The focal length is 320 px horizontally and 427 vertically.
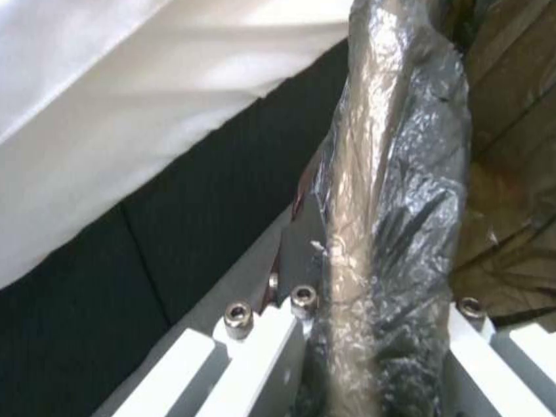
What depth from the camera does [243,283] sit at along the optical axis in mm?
311

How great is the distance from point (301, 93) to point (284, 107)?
1.00 inches

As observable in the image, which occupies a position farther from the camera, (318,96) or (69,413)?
(318,96)

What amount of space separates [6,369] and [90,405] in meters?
0.069

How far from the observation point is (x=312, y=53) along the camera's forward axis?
0.307m

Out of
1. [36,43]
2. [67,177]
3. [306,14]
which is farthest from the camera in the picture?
[306,14]

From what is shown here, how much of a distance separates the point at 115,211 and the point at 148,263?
0.042 meters

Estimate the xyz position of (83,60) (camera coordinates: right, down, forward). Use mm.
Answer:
(-83, -47, 137)

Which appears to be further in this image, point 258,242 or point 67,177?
point 258,242

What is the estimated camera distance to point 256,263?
32.2 cm

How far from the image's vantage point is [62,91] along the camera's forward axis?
134 mm

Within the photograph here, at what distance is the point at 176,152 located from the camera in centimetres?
22.5

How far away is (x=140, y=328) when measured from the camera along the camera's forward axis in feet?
0.806

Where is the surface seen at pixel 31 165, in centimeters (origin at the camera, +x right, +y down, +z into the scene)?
(-10.8, -1.4, 14.0)

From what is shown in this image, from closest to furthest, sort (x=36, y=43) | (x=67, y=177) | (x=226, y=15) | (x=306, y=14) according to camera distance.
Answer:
1. (x=36, y=43)
2. (x=67, y=177)
3. (x=226, y=15)
4. (x=306, y=14)

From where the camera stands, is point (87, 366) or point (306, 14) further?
point (306, 14)

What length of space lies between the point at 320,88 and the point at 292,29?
71mm

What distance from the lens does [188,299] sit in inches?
10.93

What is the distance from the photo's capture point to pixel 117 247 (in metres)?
0.210

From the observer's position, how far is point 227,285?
0.305 meters

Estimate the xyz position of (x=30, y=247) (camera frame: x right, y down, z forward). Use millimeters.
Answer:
(-131, 15, 168)

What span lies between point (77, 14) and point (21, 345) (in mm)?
146

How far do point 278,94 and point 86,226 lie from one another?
6.78 inches
